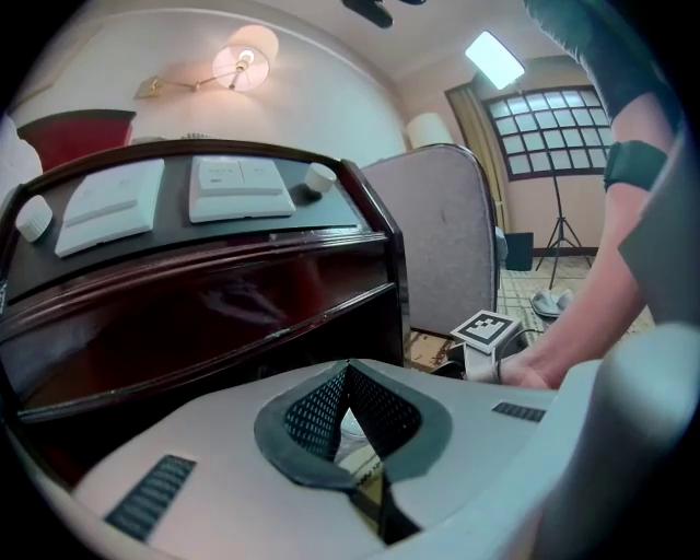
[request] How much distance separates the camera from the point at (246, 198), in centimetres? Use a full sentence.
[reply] From the lens, the point at (246, 198) is about 11.4 centimetres away.
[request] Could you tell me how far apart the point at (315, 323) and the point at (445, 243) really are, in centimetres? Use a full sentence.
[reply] Taking depth into account, the point at (315, 323) and the point at (445, 243) are 47.6 centimetres apart.
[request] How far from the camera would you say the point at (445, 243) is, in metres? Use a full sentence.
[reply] Measured from the camera, the point at (445, 243) is 0.451 metres away.
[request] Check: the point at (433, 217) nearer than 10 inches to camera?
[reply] no
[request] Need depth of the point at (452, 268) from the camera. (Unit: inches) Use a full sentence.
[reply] Along the camera's viewing axis, the point at (452, 268) is 17.8 inches out.
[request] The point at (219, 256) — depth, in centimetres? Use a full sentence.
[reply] From the lens, the point at (219, 256) is about 9.3 centimetres away.
